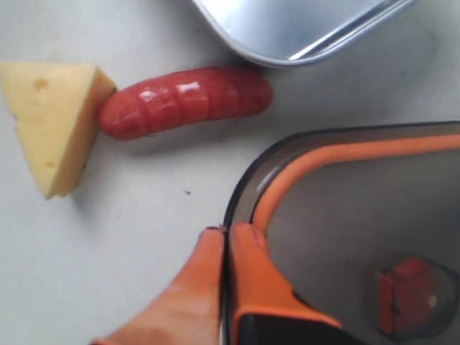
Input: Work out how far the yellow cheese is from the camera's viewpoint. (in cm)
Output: 17.6
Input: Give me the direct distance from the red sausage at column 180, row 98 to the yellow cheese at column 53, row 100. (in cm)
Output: 6.2
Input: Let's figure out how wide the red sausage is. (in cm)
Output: 2.7
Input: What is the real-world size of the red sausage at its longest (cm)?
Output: 9.2
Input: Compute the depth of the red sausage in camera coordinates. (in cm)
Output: 18.0
